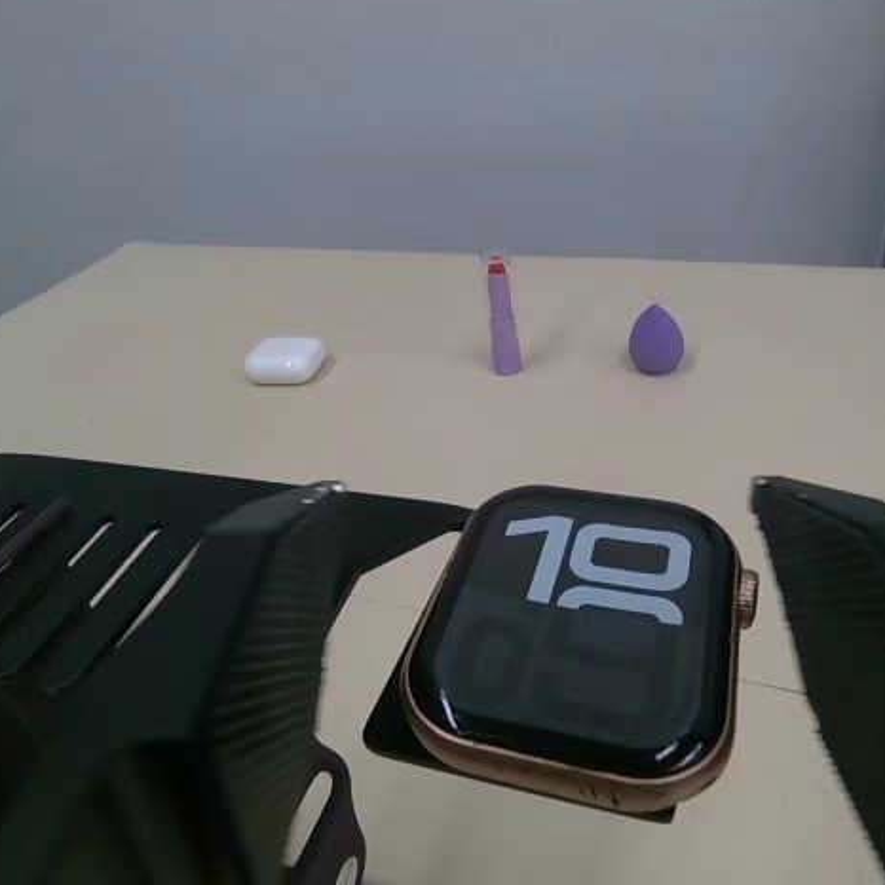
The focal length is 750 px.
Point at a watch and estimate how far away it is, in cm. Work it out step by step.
Position in the image: (572, 661)
Edges: (423, 619), (736, 671)
Span in pixels = √((736 - 423)² + (671 - 619)²) = 317 px
Real span ≈ 3.8 cm
Depth = focal length × real span / span in pixels = 750 × 3.8 / 317 = 9.0 cm
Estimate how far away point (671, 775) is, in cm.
7.7
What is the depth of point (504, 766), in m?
0.082
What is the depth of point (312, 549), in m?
0.096
